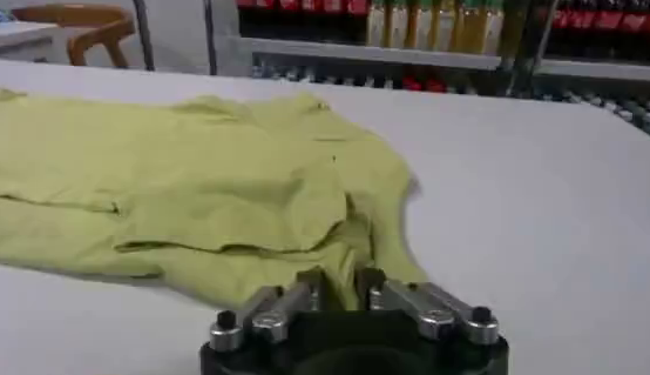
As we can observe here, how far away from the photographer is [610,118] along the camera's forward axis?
53.1 centimetres

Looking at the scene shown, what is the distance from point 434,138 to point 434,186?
114mm

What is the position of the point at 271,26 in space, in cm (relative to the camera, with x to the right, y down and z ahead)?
(-17.8, -53.7, 131.1)

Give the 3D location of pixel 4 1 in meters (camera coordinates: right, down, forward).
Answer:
(-1.627, -0.938, 2.004)

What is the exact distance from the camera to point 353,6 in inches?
48.05

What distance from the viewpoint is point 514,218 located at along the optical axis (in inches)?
11.94

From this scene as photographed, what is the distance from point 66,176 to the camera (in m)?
0.333

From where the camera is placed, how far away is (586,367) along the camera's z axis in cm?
18.8

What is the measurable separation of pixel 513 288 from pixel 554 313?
26 millimetres

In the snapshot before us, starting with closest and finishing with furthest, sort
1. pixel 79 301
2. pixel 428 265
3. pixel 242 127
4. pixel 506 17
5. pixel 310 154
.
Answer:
1. pixel 79 301
2. pixel 428 265
3. pixel 310 154
4. pixel 242 127
5. pixel 506 17

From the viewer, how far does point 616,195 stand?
34.0cm

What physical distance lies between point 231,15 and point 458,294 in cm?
134.9

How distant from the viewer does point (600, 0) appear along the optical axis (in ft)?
3.689

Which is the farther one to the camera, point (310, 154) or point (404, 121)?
point (404, 121)

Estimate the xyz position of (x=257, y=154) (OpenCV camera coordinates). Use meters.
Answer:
(-0.064, -0.031, 0.370)

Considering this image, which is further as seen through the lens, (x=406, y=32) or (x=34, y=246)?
(x=406, y=32)

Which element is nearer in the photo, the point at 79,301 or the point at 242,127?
the point at 79,301

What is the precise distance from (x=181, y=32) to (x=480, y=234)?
6.500 ft

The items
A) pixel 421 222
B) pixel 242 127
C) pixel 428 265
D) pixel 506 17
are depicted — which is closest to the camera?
pixel 428 265

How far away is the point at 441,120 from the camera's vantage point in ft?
1.611

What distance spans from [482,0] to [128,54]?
5.565ft

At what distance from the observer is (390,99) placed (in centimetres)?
56.3

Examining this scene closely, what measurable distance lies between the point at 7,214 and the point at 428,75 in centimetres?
133.6
